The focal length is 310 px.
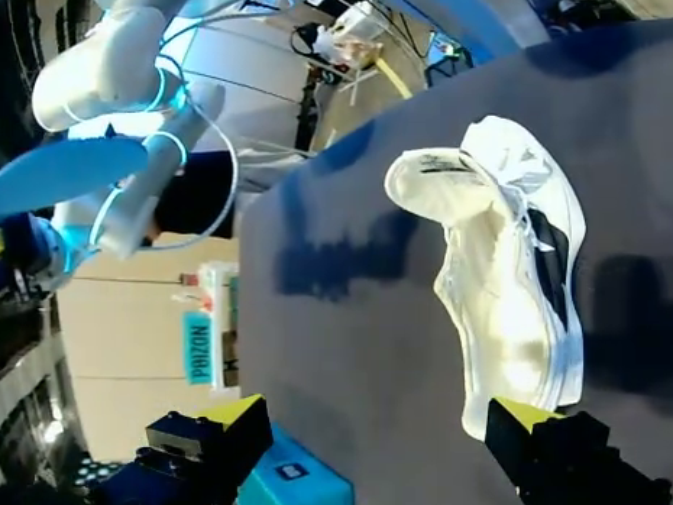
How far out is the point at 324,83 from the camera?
92.50 inches

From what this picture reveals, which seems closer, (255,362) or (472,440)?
(472,440)

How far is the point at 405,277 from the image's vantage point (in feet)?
1.279

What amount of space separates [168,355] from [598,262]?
8.239 feet

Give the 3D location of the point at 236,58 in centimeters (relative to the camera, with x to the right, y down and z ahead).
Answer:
(-86.9, -159.9, 205.9)

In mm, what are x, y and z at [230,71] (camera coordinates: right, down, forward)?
(-892, -1463, 2057)

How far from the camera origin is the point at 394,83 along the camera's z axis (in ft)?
5.409

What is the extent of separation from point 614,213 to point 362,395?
1.365 feet

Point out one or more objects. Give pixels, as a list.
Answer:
- shoe [505, 271]

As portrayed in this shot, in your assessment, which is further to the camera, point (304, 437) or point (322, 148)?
point (322, 148)

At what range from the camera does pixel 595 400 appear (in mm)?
171

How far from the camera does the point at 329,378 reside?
1.691 feet

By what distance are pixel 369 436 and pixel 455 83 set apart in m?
0.534

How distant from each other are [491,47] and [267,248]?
2.582ft

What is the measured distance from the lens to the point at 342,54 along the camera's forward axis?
6.272 feet

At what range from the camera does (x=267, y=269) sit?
31.74 inches

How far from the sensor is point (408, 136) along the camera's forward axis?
41.4cm

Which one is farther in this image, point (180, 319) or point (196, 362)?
point (180, 319)
